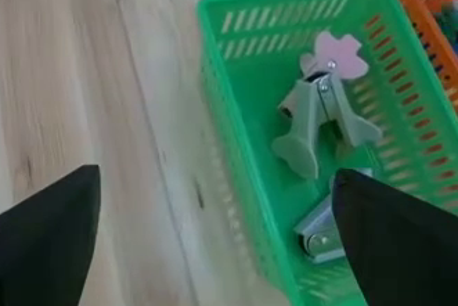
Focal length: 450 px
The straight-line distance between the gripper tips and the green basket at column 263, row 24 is 15.7 cm.
